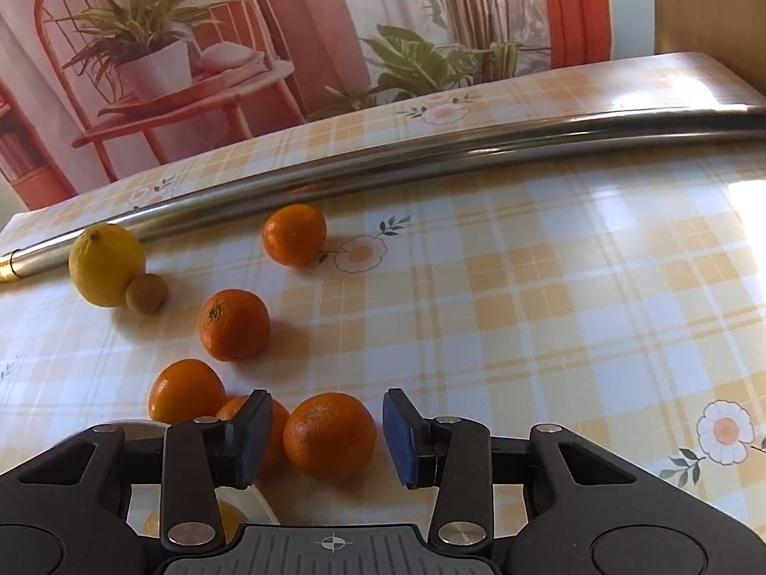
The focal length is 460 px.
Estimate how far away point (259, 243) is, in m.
0.309
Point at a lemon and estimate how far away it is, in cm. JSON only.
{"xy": [108, 259], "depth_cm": 27.6}
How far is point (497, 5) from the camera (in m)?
0.521
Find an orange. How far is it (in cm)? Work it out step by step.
Position in the image: (330, 435)
Edge pixels: (288, 418), (372, 452)
Apparent size = √((372 − 288)² + (452 − 418)²) = 91 px
True size ≈ 3.6 cm
Distance from the camera = focal length × true size ÷ apparent size = 460 × 3.6 ÷ 91 = 18.2 cm
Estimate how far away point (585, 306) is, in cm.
19.9
